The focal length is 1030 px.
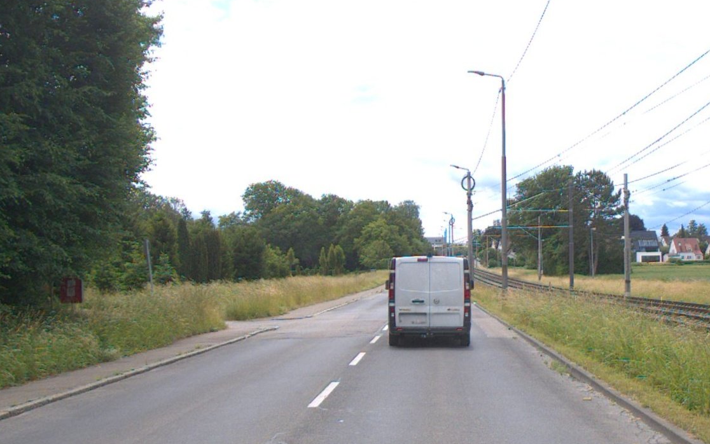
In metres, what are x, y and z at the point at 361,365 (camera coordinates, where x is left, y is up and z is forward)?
(-0.11, -2.43, 18.17)

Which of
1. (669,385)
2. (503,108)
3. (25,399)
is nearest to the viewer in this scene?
(669,385)

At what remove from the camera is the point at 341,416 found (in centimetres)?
1139

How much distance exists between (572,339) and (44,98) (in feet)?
42.3

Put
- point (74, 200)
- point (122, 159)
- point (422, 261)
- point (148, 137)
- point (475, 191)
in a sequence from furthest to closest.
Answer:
point (475, 191) > point (148, 137) > point (122, 159) > point (74, 200) > point (422, 261)

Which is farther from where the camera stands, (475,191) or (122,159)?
(475,191)

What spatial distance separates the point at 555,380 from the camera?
15243 millimetres

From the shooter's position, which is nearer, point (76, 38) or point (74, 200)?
point (74, 200)

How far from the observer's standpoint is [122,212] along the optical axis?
29347mm

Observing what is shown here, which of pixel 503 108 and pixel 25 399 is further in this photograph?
pixel 503 108

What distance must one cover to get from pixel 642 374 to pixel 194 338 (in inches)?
667

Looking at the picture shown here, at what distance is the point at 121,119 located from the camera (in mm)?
28964

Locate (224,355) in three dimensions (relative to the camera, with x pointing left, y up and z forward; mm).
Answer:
(2759, -2726, 22218)

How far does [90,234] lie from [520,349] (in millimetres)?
10715

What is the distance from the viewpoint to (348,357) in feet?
65.0

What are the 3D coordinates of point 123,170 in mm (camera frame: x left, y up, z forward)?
(5886, 1251, 27231)

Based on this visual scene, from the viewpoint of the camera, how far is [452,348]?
2225cm

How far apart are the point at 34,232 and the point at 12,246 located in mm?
1968

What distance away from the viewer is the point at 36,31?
23.5 meters

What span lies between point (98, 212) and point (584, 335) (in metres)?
12.7

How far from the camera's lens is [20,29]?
75.2ft

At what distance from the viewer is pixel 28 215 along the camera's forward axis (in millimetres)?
23762

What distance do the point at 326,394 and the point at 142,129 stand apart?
62.1 feet
